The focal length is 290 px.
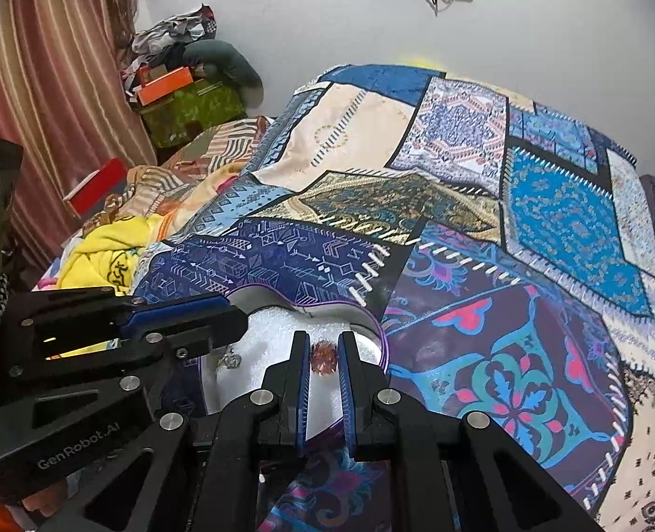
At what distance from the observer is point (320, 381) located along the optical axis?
130mm

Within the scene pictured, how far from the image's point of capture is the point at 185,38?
3.340 ft

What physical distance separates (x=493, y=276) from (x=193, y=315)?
181 mm

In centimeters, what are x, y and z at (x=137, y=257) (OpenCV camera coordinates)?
(-29.3, -1.5, 37.9)

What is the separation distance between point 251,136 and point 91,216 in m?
0.662

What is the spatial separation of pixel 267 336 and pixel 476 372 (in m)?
0.117

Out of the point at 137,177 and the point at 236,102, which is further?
the point at 236,102

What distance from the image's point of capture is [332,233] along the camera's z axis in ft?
0.700

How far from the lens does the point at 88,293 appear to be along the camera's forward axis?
112mm

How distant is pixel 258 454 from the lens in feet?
0.204

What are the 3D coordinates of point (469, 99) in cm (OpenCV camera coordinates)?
(27.8, -32.2, 44.7)

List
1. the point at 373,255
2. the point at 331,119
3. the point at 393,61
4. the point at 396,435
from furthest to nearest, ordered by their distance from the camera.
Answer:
1. the point at 393,61
2. the point at 331,119
3. the point at 373,255
4. the point at 396,435

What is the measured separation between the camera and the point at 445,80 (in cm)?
48.5

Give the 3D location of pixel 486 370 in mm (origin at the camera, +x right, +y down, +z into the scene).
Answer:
(87, 56, 134)

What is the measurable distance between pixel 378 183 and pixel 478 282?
21.2cm

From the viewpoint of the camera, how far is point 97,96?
1.056m

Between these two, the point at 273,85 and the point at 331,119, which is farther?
the point at 273,85

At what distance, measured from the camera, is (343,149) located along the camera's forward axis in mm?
428

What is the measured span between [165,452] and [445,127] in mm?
535

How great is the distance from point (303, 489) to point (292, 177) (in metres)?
0.361

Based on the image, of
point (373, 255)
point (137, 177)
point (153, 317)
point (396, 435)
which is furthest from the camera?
point (137, 177)

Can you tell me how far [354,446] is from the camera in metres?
0.066
